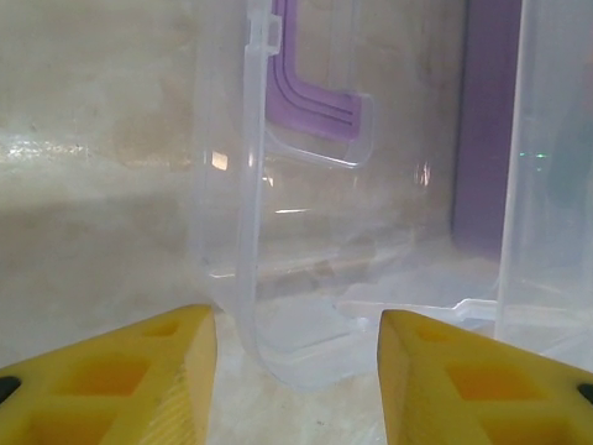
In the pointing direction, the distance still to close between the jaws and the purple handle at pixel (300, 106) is 11.6 centimetres.
